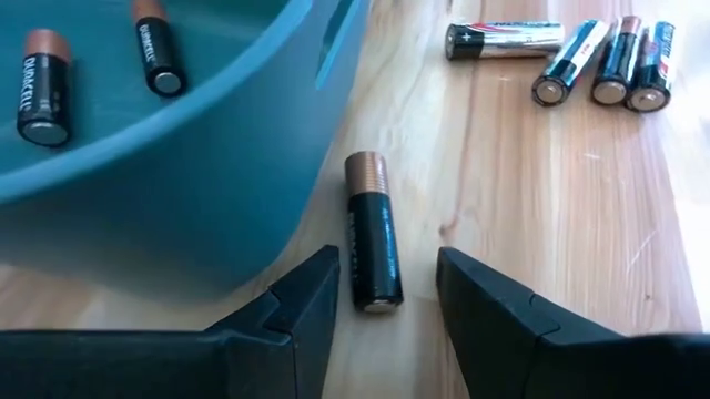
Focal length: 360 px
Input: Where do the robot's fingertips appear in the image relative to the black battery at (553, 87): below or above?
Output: Below.
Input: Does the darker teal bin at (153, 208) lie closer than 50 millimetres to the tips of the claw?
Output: No.
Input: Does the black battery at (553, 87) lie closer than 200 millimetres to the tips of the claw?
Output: Yes.
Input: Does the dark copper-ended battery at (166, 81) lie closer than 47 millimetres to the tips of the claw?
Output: No.
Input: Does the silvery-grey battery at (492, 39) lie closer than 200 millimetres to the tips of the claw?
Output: Yes.
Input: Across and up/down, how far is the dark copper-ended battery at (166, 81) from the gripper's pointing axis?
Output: 80 millimetres left / 53 millimetres up.
